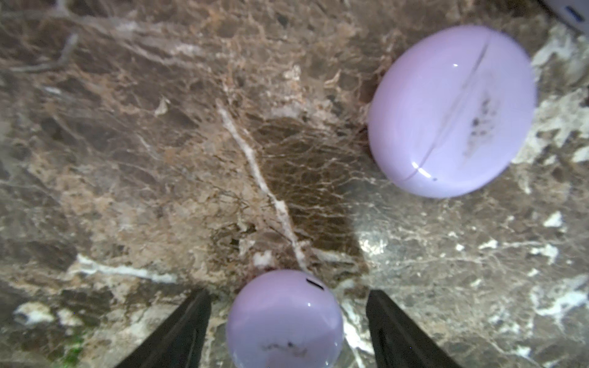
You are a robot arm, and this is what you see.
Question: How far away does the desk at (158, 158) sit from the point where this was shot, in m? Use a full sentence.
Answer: In camera coordinates, the desk at (158, 158) has a depth of 0.077 meters.

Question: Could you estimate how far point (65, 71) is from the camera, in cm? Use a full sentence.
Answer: In this image, the depth of point (65, 71) is roughly 6.7 centimeters.

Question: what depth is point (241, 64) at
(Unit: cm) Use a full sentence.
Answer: The range from the camera to point (241, 64) is 7.1 centimeters.

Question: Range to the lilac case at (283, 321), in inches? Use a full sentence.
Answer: The z-distance from the camera to the lilac case at (283, 321) is 3.0 inches.

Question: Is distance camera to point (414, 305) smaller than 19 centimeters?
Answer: Yes

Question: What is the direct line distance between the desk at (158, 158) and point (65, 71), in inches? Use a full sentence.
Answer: Between the desk at (158, 158) and point (65, 71), the distance is 1.5 inches.

